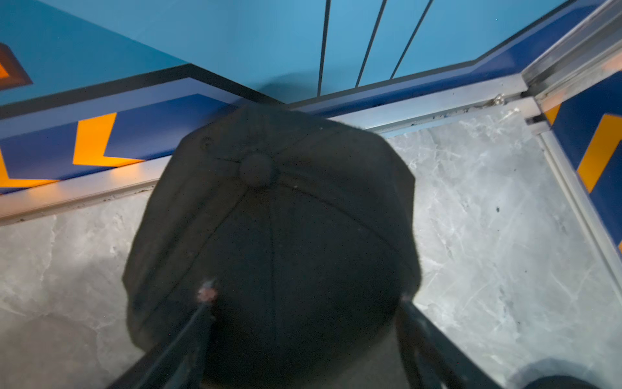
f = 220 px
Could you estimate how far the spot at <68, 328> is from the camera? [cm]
17.4 cm
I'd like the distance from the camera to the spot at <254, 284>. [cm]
8.2 cm
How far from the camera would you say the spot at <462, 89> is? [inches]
9.7 in
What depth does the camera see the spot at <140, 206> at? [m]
0.198 m
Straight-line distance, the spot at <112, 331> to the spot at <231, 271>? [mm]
172 mm
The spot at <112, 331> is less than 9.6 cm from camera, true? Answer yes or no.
no
